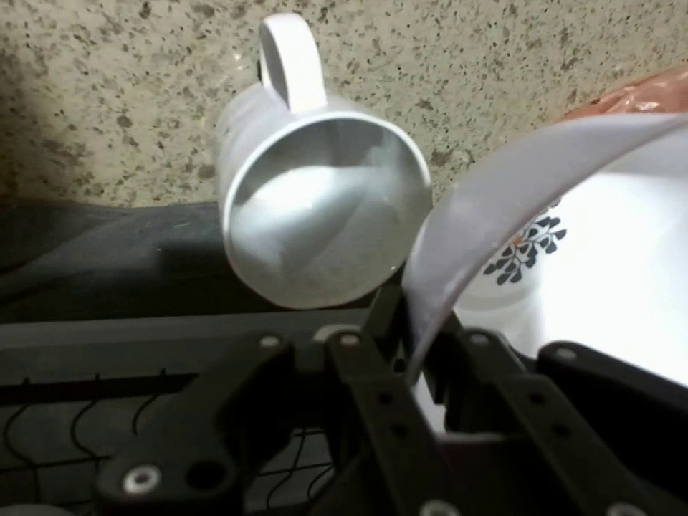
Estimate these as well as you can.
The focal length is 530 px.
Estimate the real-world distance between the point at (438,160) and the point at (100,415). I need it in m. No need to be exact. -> 0.28
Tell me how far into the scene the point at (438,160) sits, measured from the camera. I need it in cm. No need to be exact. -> 38
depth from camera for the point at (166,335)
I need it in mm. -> 304
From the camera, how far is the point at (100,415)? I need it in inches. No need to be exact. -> 13
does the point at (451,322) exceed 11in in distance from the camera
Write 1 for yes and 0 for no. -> 0
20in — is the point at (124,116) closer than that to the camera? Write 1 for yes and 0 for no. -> 1
